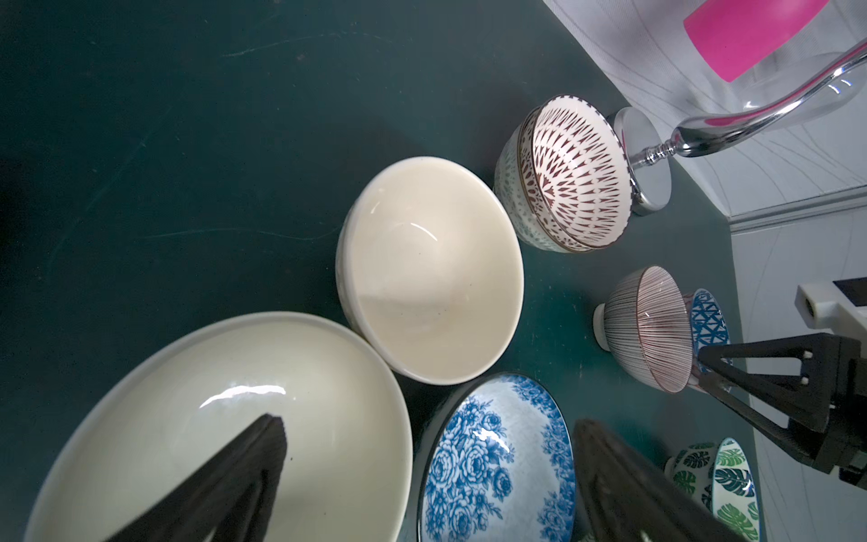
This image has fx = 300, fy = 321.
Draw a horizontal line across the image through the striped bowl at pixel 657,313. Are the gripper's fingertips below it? yes
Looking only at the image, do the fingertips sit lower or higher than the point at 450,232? lower
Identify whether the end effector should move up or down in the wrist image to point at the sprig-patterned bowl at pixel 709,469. down
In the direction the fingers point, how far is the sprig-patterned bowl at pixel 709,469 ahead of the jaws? 0.124 m
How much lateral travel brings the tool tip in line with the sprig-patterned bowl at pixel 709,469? right: 0.285 m
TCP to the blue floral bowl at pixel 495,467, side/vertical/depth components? right: 0.046 m; down: 0.126 m; forward: 0.067 m
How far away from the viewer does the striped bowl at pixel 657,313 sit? 0.306 m
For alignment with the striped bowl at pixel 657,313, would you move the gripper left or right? right
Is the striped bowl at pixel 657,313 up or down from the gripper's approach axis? down
